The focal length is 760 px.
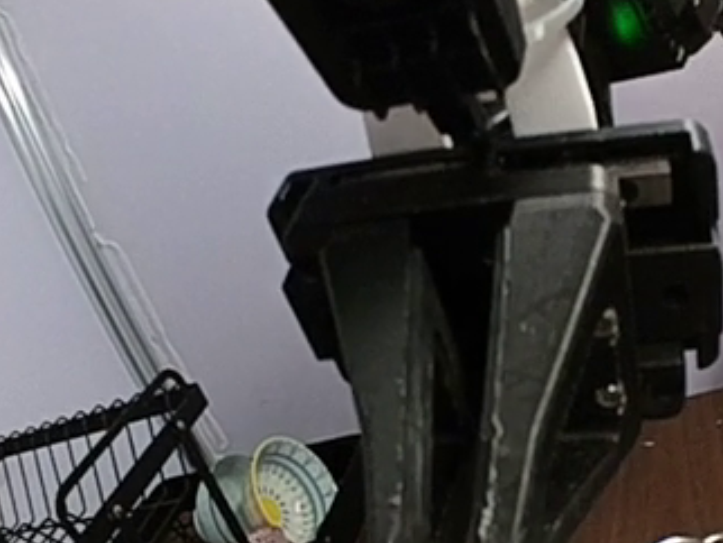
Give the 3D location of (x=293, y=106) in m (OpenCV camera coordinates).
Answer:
(-0.072, -0.174, 0.783)

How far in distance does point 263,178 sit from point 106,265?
25.4cm

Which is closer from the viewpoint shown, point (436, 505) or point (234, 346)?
point (436, 505)

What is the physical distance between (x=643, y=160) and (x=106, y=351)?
0.873 m

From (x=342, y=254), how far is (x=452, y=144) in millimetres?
37

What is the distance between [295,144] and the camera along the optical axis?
79.9 cm

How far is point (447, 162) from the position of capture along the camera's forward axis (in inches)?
6.29

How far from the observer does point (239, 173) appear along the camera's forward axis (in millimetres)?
832

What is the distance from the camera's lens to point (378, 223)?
0.504ft

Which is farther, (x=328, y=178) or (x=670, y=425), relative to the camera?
(x=670, y=425)

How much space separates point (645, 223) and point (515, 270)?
0.040 meters

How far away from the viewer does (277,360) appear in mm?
911

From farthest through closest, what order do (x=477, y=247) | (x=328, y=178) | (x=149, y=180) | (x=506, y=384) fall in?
(x=149, y=180) > (x=328, y=178) > (x=477, y=247) > (x=506, y=384)

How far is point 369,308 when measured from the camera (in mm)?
142

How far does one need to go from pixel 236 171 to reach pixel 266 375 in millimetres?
259

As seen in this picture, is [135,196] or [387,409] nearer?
[387,409]

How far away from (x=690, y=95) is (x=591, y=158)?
583 millimetres

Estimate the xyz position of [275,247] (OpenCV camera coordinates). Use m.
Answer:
(-0.098, -0.027, 0.855)

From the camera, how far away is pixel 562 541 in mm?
130

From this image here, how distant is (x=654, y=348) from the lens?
0.162 metres

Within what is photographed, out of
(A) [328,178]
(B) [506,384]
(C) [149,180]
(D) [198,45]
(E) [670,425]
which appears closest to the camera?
(B) [506,384]

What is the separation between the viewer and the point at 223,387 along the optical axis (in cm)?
95.4

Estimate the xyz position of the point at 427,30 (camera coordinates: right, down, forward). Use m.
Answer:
(0.010, -0.038, 0.115)
